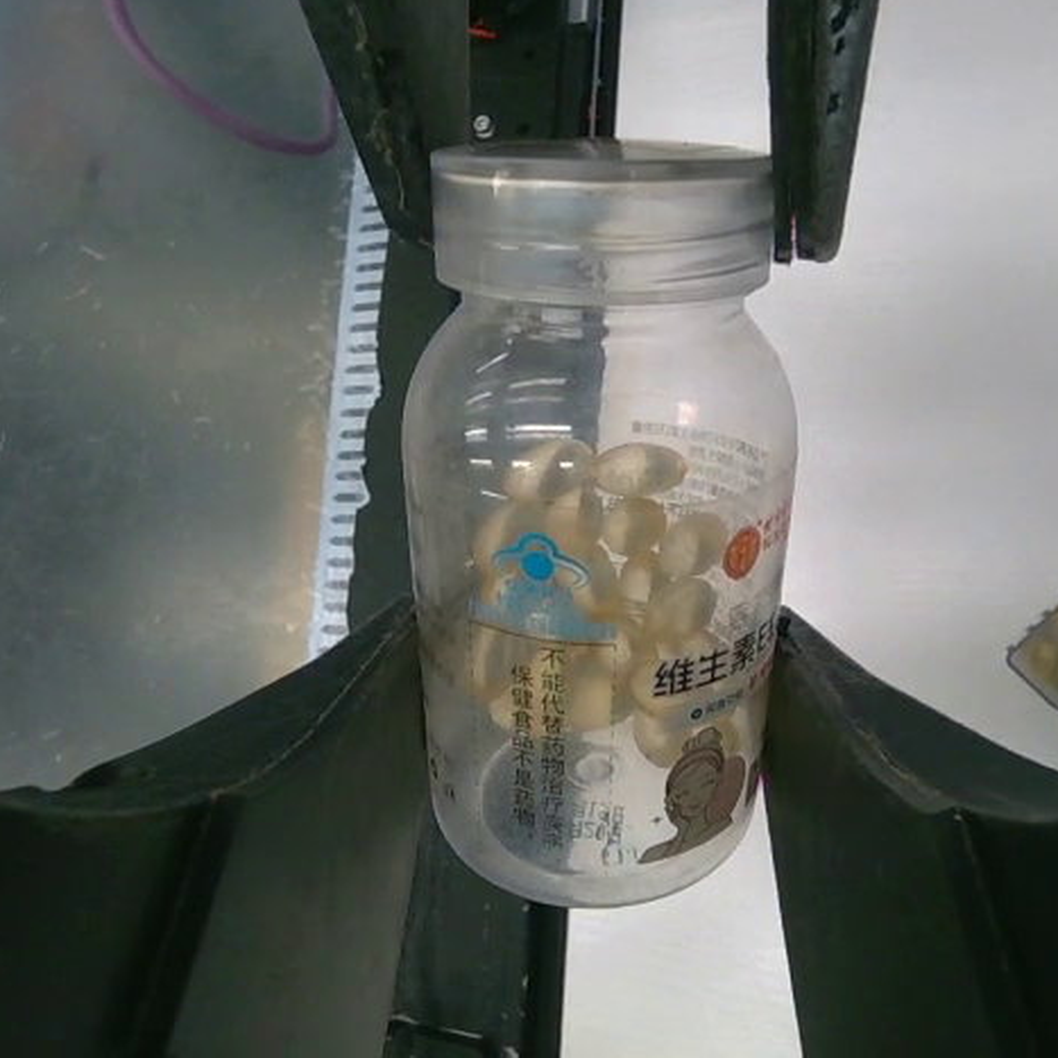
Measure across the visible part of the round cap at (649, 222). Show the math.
Real size ≈ 3.6 cm
Edges: (436, 222), (771, 222)
Apparent size = 771 - 436 = 335 px
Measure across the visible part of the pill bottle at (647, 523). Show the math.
Real size ≈ 4.7 cm
Edges: (408, 523), (787, 523)
Apparent size = 787 - 408 = 379 px
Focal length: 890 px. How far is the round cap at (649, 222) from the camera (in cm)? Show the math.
Depth = focal length × real size / apparent size = 890 × 3.6 / 335 = 9.6 cm
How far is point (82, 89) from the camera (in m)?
0.553
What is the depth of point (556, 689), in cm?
10.4
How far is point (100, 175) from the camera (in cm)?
53.5
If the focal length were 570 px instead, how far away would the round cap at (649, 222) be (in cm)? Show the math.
Depth = focal length × real size / apparent size = 570 × 3.6 / 335 = 6.1 cm
